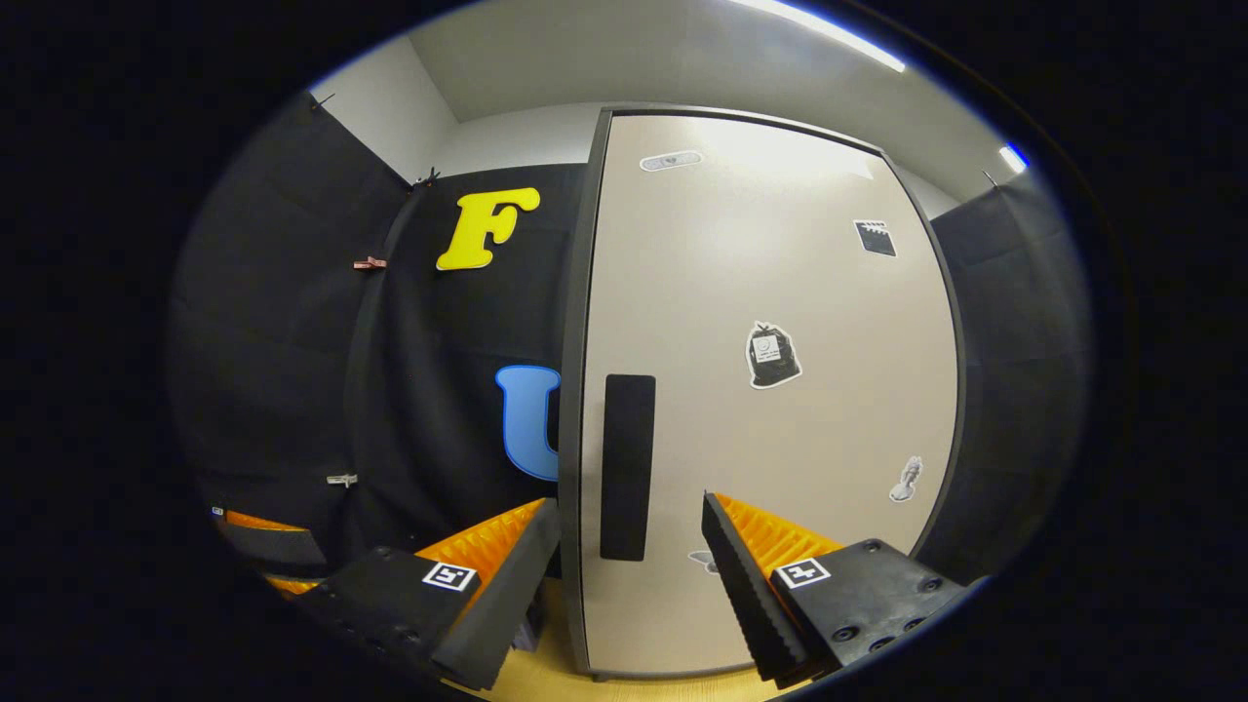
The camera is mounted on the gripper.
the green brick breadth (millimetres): no green brick in view
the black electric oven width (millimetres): not in this picture
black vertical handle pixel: column 627, row 468
